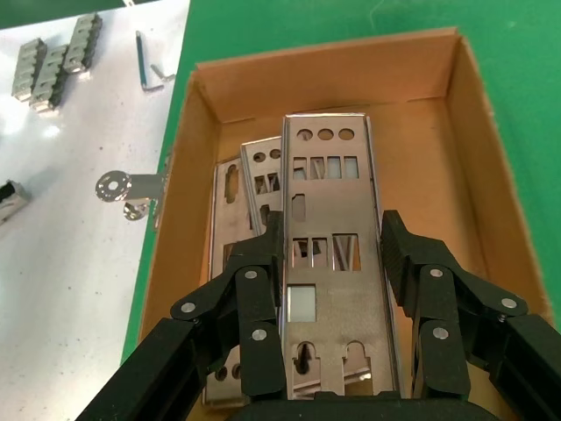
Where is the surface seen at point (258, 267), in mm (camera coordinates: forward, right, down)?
(125, -7, 18)

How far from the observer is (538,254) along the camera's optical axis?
0.685 feet

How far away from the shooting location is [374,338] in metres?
0.143

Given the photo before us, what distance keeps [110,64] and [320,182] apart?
50.2 centimetres

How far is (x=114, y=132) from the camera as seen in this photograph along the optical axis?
1.621ft

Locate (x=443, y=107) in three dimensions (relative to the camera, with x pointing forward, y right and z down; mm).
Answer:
(267, 117, -74)

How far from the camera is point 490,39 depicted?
0.290m

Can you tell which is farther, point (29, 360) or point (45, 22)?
point (45, 22)

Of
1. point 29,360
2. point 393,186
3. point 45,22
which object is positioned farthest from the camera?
point 45,22

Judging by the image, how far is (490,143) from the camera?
0.200 m

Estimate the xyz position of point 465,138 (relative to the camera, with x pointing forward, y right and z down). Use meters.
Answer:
(0.236, 0.118, -0.046)

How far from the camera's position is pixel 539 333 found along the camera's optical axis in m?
0.090

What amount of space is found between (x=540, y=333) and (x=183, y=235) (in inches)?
7.45

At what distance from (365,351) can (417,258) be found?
4.3 centimetres

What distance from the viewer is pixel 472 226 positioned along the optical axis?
8.93 inches

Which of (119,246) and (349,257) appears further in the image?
(119,246)

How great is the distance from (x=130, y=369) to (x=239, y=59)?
0.217 m

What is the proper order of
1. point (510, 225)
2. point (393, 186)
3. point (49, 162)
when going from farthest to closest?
point (49, 162) → point (393, 186) → point (510, 225)

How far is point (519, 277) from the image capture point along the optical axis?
0.177 meters

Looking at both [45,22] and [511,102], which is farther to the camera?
[45,22]

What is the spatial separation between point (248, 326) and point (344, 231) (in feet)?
0.267

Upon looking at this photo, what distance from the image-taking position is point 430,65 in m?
0.250

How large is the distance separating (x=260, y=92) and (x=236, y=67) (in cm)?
2.6
